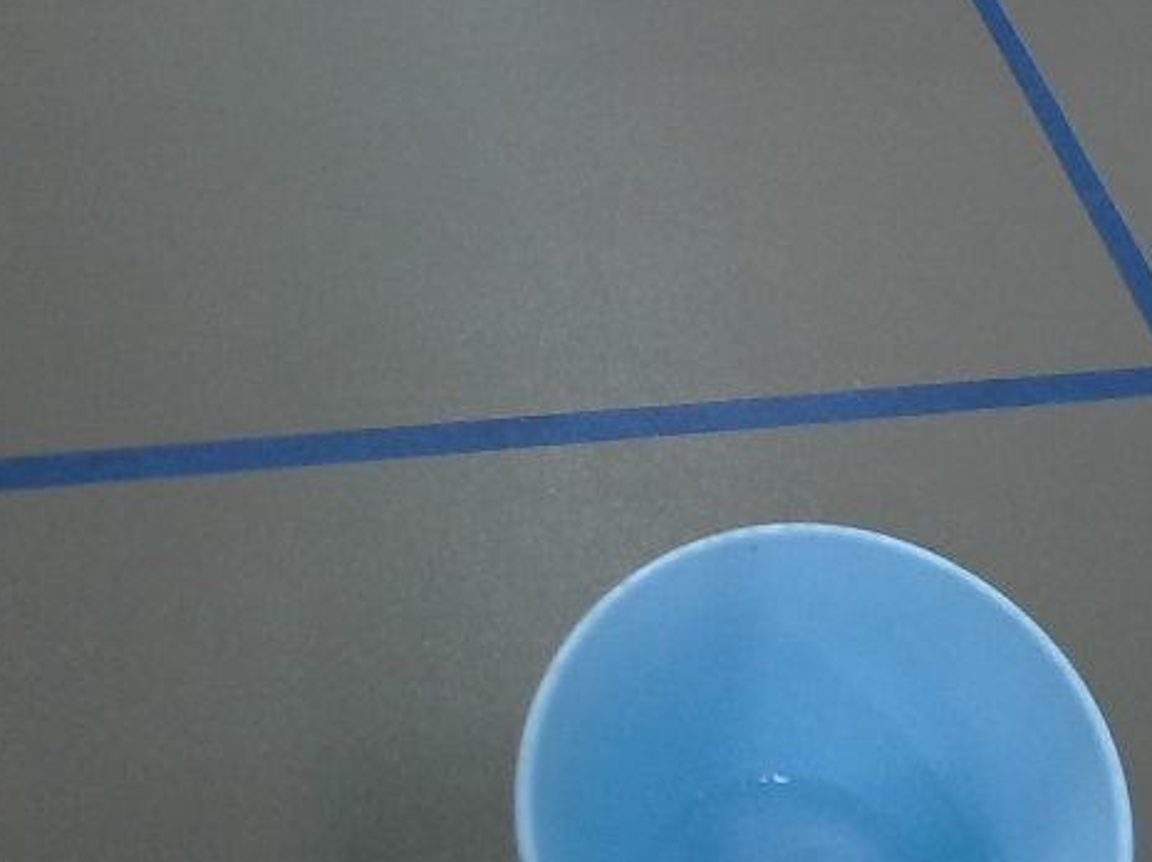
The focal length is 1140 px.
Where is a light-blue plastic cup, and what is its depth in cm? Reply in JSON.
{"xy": [823, 781], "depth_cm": 21.2}
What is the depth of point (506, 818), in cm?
22.5
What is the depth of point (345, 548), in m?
0.263
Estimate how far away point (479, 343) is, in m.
0.307
